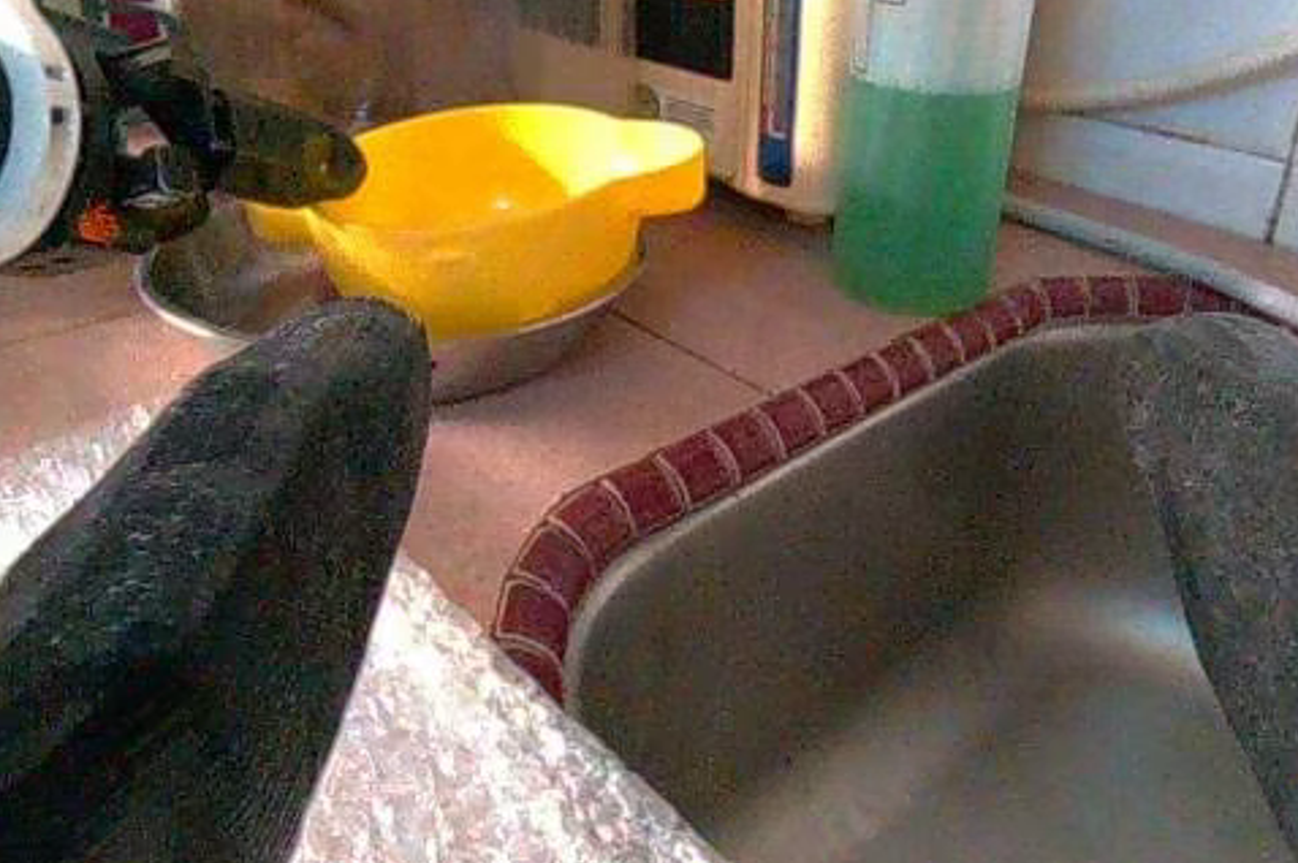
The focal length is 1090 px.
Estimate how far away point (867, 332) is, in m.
0.39
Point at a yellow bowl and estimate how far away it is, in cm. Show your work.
Position in the image: (503, 256)
Edge pixels: (320, 252), (704, 175)
Size in pixels = sqrt((704 - 320)^2 + (252 - 175)^2) = 392 px
Physical size ≈ 12.0 cm
Distance = focal length * physical size / size in pixels = 1090 * 12.0 / 392 = 33.4 cm
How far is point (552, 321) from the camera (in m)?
0.33
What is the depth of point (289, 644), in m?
0.07
